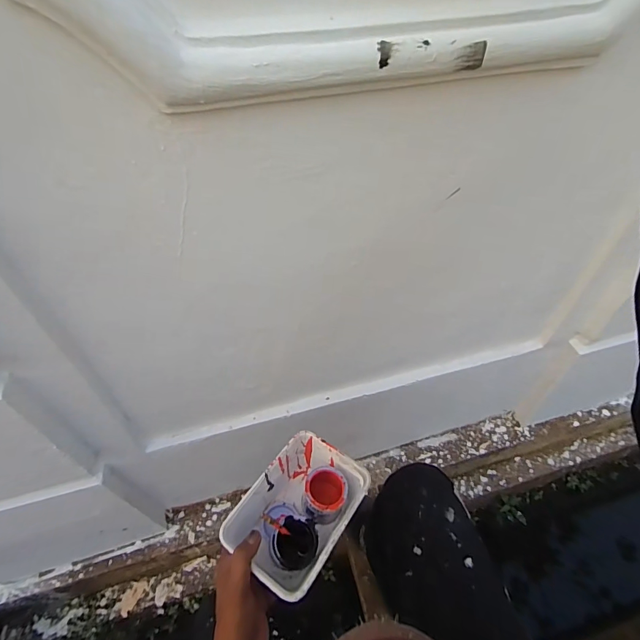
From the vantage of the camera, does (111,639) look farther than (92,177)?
Yes

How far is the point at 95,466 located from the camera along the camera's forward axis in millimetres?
728

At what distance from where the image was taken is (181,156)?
1.334 ft

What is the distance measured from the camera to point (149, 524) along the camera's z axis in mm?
987

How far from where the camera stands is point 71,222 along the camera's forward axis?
0.426m

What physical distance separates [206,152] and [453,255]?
42.3 cm

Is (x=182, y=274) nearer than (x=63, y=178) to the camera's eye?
No

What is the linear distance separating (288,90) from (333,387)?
0.565 meters

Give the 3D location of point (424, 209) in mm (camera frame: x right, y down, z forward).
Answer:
(149, -157, 560)

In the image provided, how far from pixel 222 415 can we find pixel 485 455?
760 mm

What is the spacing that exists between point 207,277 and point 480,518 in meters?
1.149

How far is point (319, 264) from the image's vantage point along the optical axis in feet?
1.948

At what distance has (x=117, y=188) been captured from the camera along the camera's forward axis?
418mm

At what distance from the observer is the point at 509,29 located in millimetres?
380

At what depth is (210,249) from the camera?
50.6 centimetres

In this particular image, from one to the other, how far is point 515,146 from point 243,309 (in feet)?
1.441

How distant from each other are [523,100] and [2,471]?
1536 millimetres

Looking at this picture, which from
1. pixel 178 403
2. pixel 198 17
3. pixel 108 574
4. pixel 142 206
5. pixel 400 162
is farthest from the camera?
pixel 108 574

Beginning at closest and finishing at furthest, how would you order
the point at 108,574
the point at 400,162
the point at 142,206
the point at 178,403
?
the point at 142,206
the point at 400,162
the point at 178,403
the point at 108,574

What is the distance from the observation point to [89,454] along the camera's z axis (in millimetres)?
713

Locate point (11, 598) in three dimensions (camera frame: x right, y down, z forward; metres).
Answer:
(-0.729, 0.657, 0.930)

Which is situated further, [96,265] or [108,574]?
[108,574]

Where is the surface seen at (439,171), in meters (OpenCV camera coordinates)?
(0.155, -0.193, 0.512)
